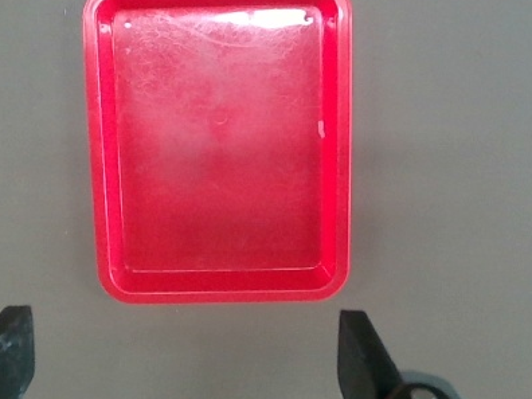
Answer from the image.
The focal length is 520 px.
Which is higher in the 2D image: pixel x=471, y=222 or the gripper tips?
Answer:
Pixel x=471, y=222.
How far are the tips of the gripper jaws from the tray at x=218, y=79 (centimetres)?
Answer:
40.2 centimeters.
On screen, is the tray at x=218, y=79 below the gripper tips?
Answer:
No.
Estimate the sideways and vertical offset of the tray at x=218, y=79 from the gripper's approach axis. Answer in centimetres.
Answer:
0.6 centimeters right, 7.0 centimeters up.
